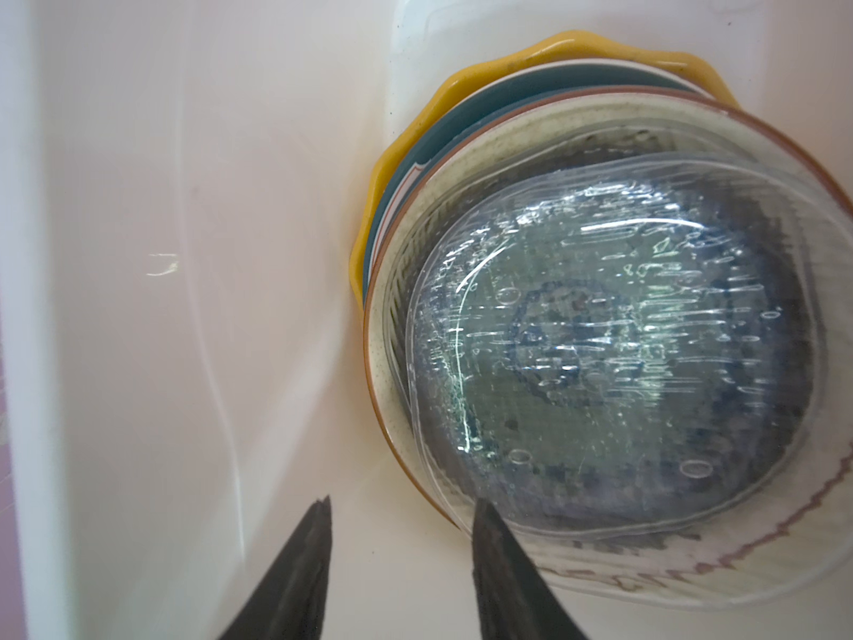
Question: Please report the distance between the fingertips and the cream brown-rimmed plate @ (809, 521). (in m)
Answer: 0.144 m

